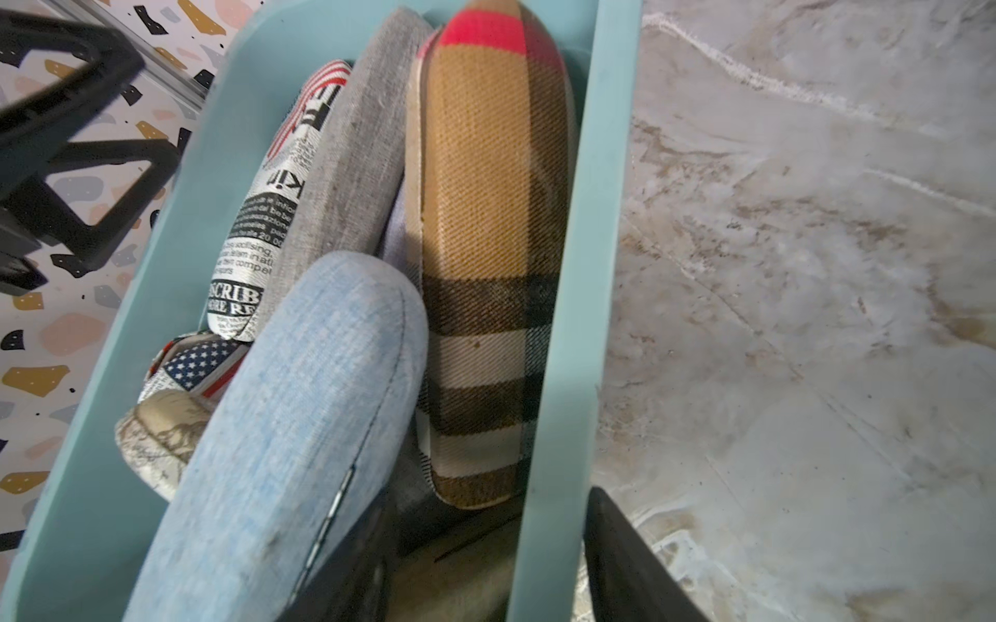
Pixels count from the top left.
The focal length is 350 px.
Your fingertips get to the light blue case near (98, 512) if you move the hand 18.4 cm left, 6.4 cm down and 4.2 cm forward.
